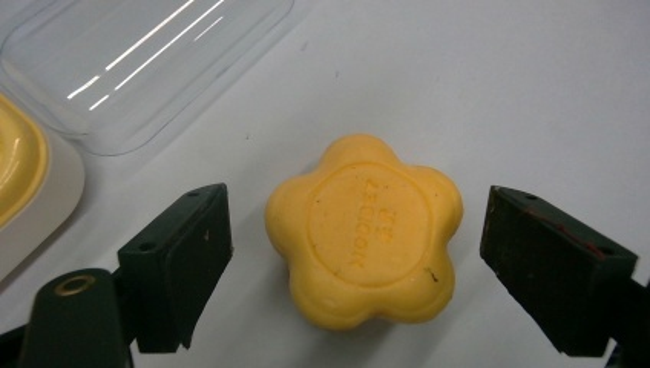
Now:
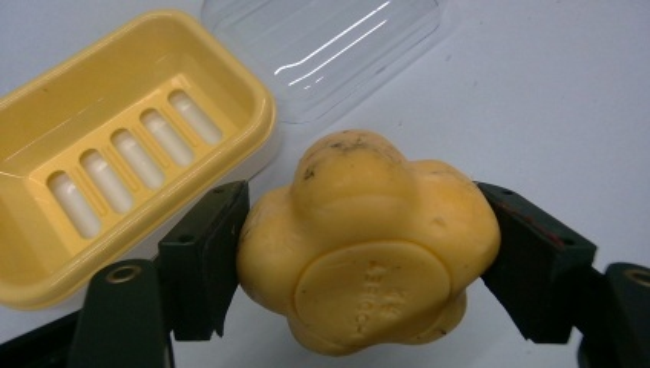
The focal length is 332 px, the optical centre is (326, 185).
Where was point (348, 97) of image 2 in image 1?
[183, 111]
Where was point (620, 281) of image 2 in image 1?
on the gripper
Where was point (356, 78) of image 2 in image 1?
[192, 87]
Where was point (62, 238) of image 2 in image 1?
out of view
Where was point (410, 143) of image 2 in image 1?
[260, 159]
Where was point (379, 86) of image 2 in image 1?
[221, 93]
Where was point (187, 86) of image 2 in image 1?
out of view
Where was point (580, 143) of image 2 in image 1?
[460, 130]
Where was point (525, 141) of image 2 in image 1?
[398, 137]
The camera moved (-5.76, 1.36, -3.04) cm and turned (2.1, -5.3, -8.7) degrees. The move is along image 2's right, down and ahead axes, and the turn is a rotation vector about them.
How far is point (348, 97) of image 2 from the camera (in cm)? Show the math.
In image 1: (183, 111)
Lens distortion: small
Without the rotation = (183, 111) rotated by (-2.1, 5.3, 8.7) degrees = (230, 108)
Disparity in x = 230 - 348 = -118 px
Pixels from centre = 230 - 326 = -96 px
Depth = (focal length * move right - pixels from centre * move ahead) / disparity = (332 * (-5.76) - (-96) * (-3.04)) / (-118) = (-1912.32 - 291.84) / (-118) = -2204.16 / (-118) = 18.7 cm
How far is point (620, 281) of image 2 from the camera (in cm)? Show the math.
In image 1: it moves with the camera, so can't triangulate
Depth ~ 6.0 cm
